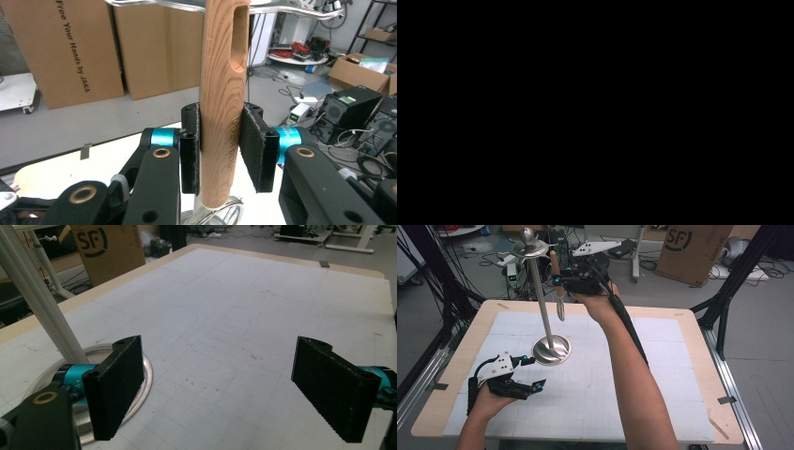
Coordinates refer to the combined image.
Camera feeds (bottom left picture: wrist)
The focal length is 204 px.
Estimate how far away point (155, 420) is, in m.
0.21
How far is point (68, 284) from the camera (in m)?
2.17
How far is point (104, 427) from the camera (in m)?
0.07
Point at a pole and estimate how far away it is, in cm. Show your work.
Location: (38, 300)
Opposite edges: (27, 303), (48, 291)
Size in pixels = √((48 − 27)² + (303 − 291)²) = 24 px
Actual size ≈ 1.9 cm
Distance = focal length × actual size / size in pixels = 204 × 1.9 / 24 = 16.1 cm
